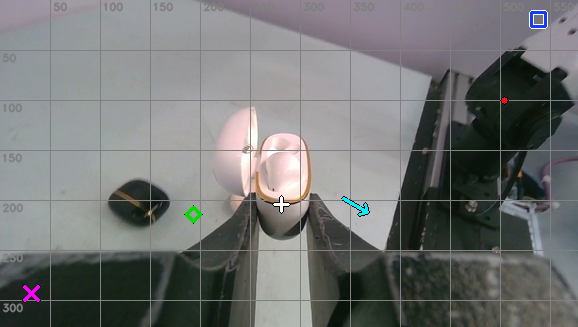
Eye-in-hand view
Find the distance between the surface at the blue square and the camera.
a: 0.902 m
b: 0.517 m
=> b: 0.517 m
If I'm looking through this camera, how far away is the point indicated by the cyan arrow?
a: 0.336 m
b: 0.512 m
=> a: 0.336 m
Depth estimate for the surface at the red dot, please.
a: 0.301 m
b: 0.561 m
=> a: 0.301 m
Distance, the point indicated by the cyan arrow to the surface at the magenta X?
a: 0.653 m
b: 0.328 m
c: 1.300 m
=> b: 0.328 m
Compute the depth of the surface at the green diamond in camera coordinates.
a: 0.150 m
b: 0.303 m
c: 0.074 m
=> b: 0.303 m
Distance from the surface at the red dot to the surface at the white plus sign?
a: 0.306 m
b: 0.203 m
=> a: 0.306 m
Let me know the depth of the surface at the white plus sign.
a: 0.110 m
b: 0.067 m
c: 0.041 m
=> a: 0.110 m
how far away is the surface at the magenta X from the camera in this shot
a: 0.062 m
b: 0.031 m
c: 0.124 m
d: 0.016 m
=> b: 0.031 m
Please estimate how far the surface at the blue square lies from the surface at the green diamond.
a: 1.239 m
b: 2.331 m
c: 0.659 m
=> c: 0.659 m
